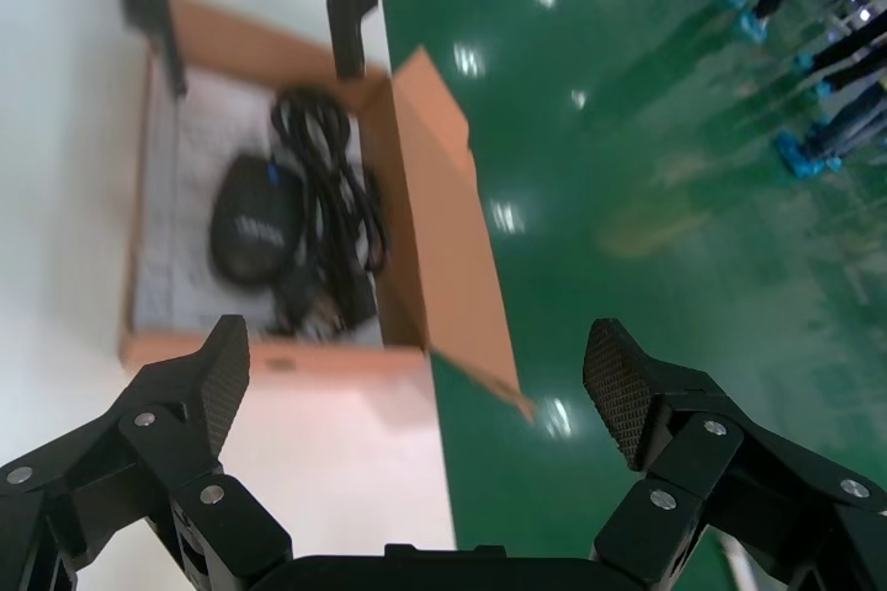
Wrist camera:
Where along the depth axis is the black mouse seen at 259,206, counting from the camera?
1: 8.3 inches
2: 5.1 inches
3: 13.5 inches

3: 13.5 inches

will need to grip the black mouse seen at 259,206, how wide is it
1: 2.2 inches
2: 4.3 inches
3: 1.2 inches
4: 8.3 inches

1: 2.2 inches

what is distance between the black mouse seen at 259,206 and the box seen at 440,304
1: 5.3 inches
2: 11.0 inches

1: 5.3 inches

